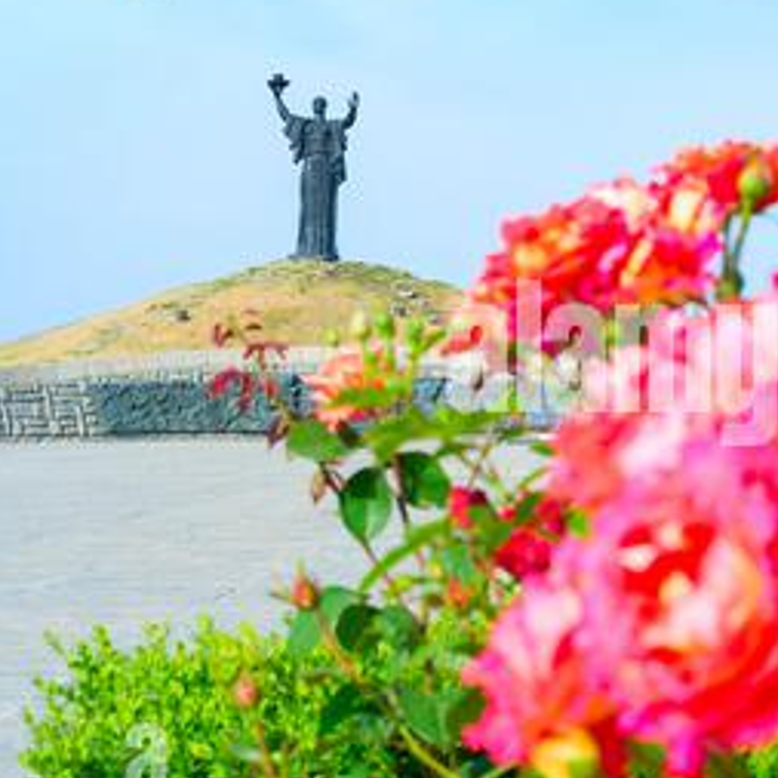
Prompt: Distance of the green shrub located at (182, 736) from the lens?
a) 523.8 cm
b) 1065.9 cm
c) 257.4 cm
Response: c)

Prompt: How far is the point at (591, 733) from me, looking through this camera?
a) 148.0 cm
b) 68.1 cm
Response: a)

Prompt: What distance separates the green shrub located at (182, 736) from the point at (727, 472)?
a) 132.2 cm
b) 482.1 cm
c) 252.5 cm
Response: a)

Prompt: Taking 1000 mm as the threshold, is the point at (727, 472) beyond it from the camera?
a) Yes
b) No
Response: a)

